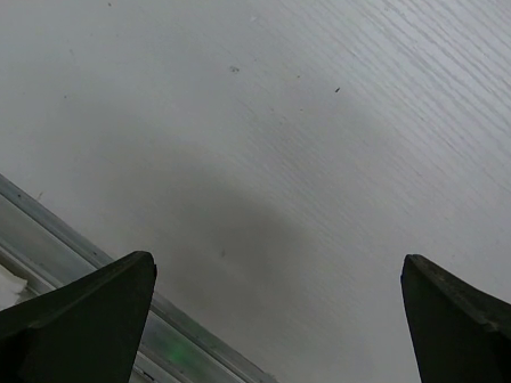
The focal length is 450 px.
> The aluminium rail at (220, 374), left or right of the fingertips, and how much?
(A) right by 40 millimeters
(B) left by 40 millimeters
B
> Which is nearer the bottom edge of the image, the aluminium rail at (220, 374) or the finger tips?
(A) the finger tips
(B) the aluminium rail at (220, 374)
B
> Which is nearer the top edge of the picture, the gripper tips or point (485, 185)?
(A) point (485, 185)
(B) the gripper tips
A
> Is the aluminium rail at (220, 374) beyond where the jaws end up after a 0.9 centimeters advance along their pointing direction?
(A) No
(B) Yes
B
